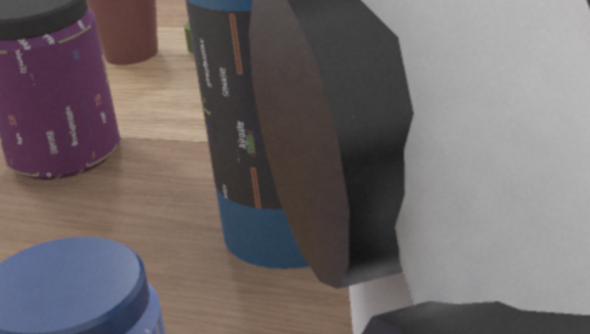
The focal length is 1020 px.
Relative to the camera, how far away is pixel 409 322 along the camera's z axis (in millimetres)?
272

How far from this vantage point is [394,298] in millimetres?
353

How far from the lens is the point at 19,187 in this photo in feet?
2.310

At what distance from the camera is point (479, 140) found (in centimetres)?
28.2

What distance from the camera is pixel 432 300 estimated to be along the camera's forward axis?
11.54 inches

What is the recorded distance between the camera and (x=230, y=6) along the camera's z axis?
0.511 m

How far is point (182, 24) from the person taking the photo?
96.1cm

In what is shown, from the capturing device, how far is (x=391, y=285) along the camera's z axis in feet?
1.152

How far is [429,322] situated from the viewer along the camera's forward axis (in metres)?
0.269
